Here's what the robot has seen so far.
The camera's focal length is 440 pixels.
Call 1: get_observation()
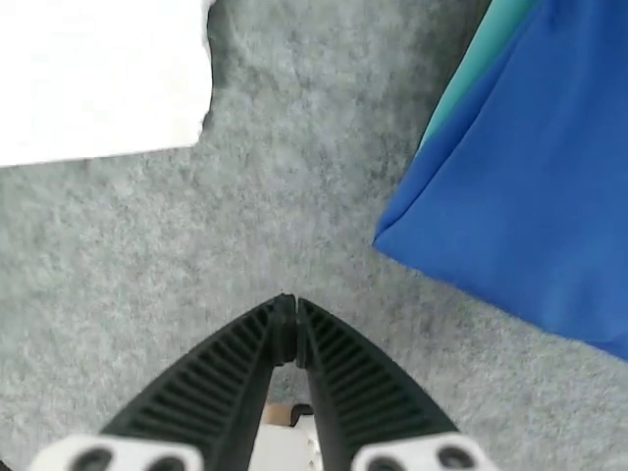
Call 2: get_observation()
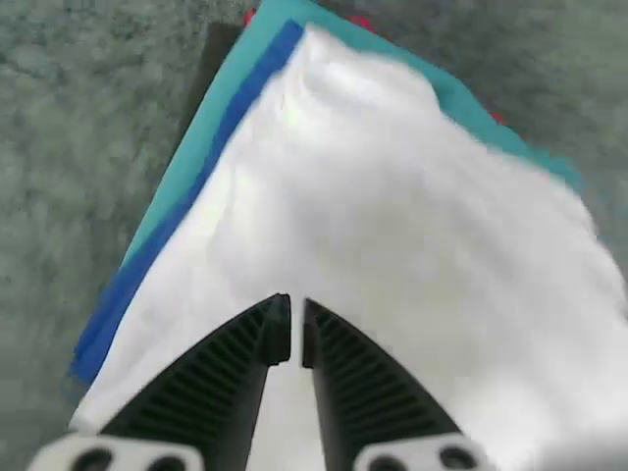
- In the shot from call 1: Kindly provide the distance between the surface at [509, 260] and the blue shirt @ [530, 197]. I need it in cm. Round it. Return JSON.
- {"estimate_cm": 3}
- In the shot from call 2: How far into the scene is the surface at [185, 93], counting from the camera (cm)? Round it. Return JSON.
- {"estimate_cm": 22}
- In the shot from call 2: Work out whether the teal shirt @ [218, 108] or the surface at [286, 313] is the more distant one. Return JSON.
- {"estimate": "teal shirt @ [218, 108]"}
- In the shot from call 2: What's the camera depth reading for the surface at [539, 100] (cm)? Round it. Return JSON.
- {"estimate_cm": 25}
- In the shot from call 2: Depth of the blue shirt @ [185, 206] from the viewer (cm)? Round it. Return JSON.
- {"estimate_cm": 18}
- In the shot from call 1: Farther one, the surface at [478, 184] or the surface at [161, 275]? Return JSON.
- {"estimate": "surface at [161, 275]"}
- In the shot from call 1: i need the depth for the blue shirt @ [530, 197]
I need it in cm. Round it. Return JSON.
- {"estimate_cm": 16}
